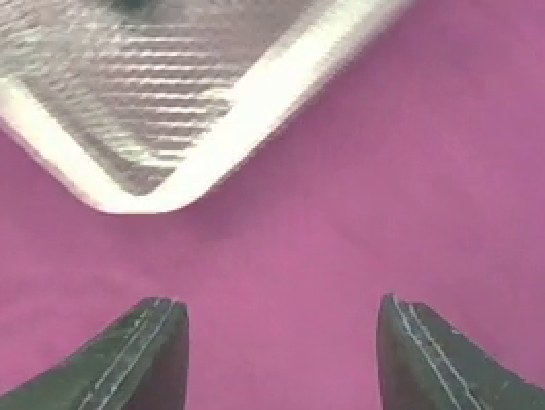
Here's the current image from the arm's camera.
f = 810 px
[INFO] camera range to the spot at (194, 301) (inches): 15.1
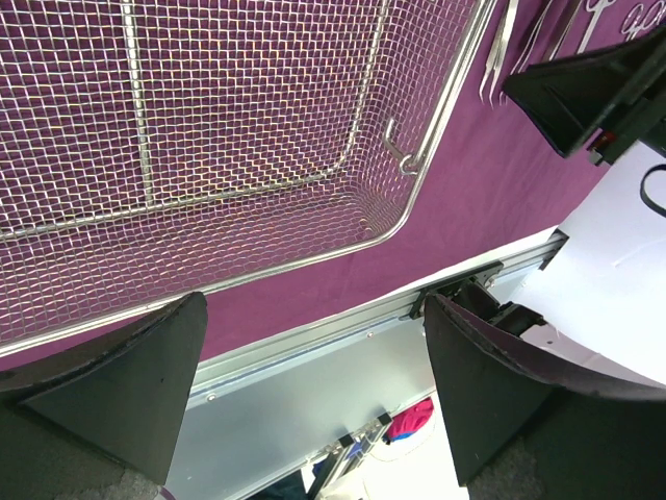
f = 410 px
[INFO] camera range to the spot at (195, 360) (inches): 5.4
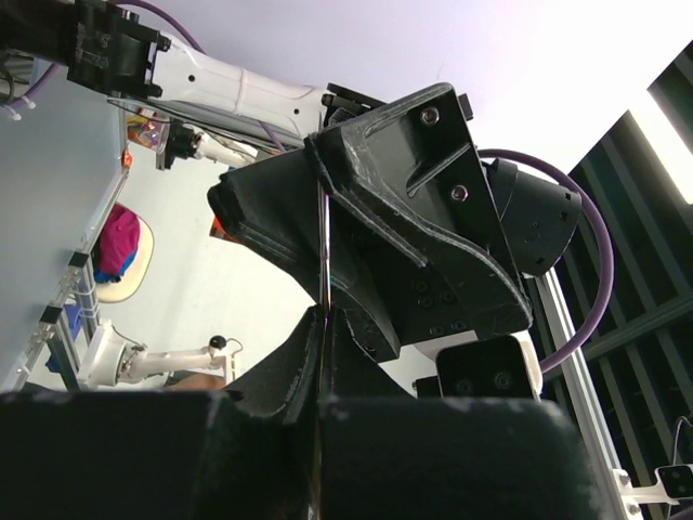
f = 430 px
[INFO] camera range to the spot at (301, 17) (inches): 27.4
